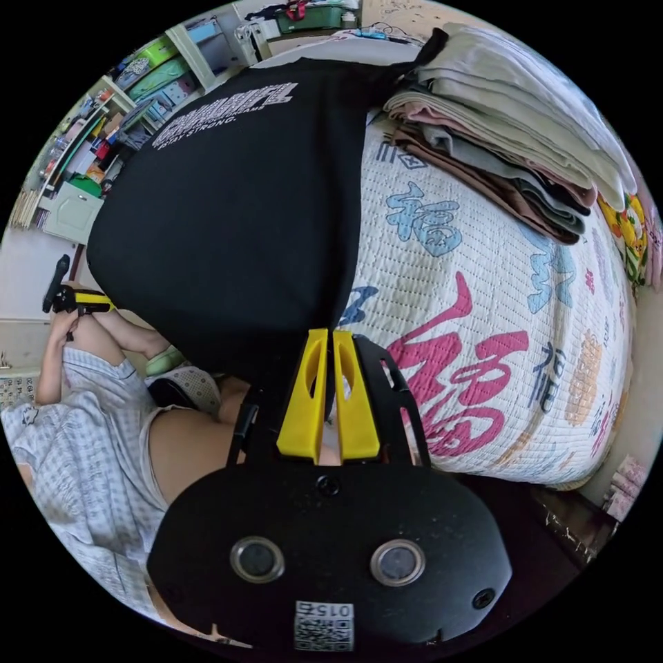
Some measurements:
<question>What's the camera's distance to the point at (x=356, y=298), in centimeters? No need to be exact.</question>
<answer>23cm</answer>
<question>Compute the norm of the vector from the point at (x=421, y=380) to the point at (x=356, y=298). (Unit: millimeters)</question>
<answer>128mm</answer>
